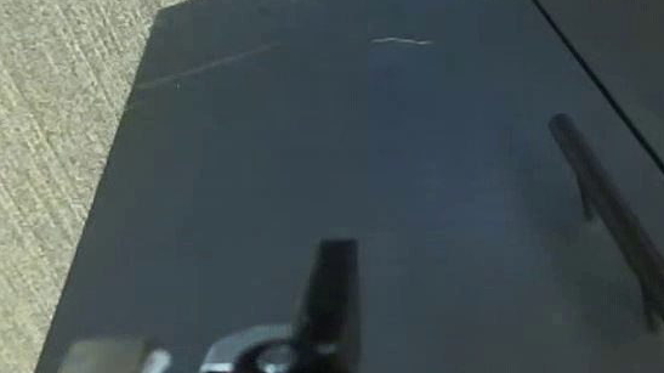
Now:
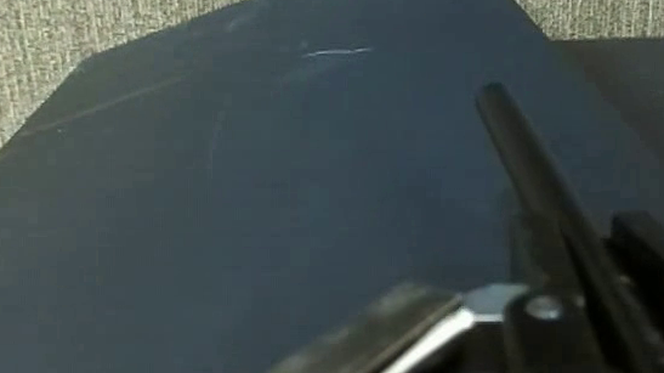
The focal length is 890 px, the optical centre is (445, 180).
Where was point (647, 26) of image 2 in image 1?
out of view
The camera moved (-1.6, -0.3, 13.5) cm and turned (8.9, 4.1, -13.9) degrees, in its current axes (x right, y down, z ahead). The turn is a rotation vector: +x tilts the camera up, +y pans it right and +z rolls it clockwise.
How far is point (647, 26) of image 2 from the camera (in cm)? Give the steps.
In image 1: out of view, so can't triangulate
Depth by eye ≈ 85.6 cm
